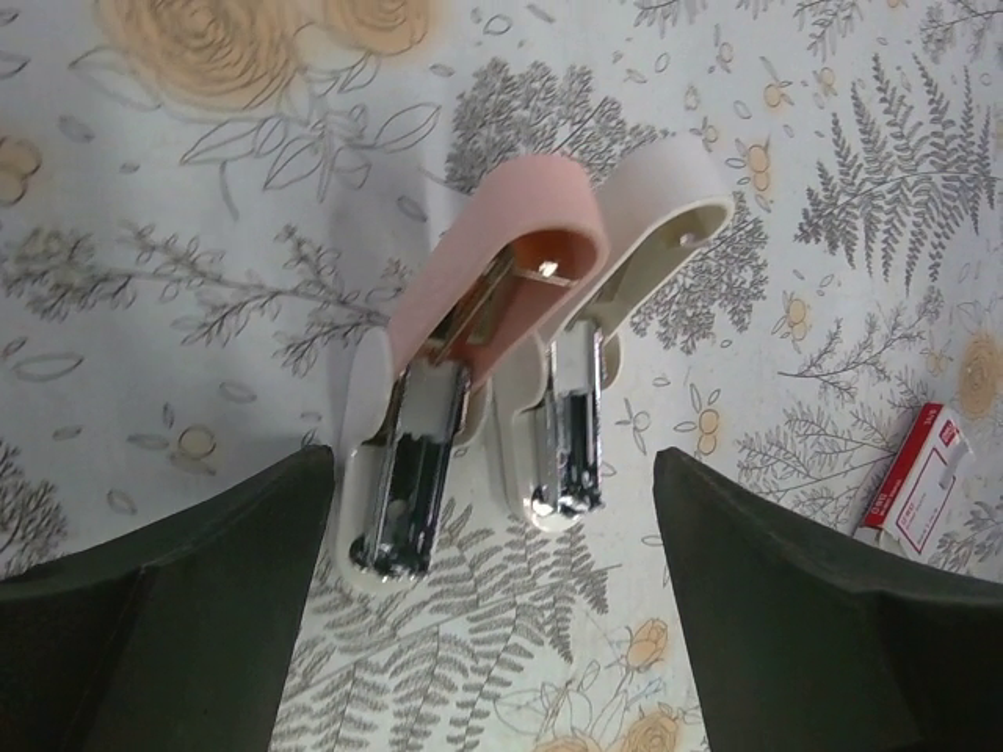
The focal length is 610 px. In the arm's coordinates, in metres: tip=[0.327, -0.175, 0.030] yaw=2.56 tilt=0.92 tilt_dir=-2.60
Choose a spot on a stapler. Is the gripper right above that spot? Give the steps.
Stapler: pixel (666, 202)
Going straight down, the gripper lands at: (460, 449)
Offset right in the picture ≈ 0.010 m
Offset up in the picture ≈ 0.053 m
Picture right, in the arm's axes = (cos(yaw), sin(yaw)) = (cos(2.56), sin(2.56)) = (-0.836, 0.549)
Picture up, in the arm's axes = (-sin(yaw), cos(yaw)) = (-0.549, -0.836)
Move = offset right * picture right + offset up * picture up = 0.010 * (-0.836, 0.549) + 0.053 * (-0.549, -0.836) = (-0.037, -0.039) m
Goal = tip + move = (0.327, -0.175) + (-0.037, -0.039) = (0.290, -0.214) m
Length of the move = sqrt((-0.037)^2 + (-0.039)^2) = 0.054 m
Lined up (within 0.02 m)? 0.054 >= 0.02, so no
